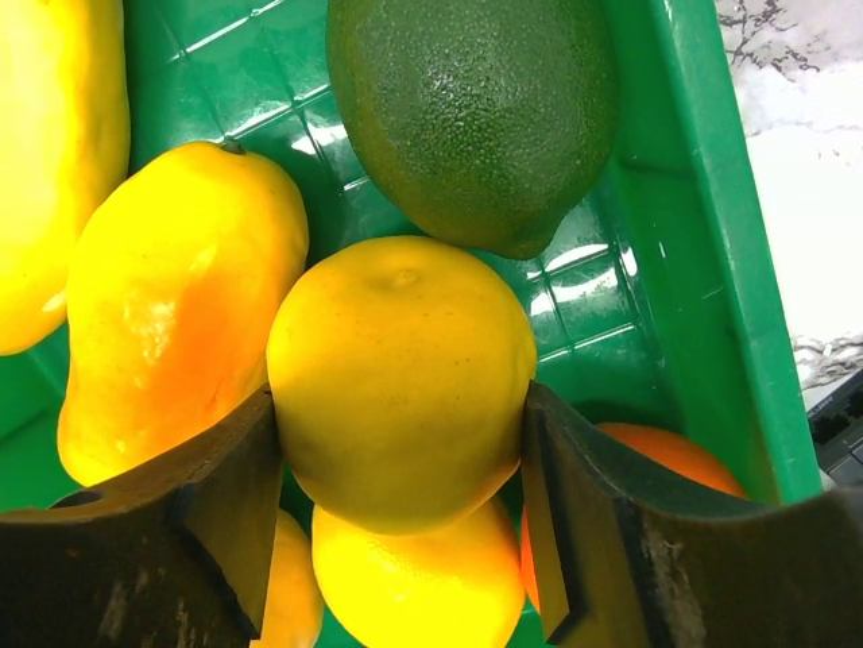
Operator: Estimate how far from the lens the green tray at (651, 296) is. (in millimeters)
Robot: 180 mm
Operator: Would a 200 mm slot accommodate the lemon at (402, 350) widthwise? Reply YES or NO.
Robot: YES
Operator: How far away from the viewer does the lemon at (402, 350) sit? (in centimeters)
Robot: 11.6 cm
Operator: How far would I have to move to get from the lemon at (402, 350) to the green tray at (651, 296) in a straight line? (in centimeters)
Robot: 10.5 cm
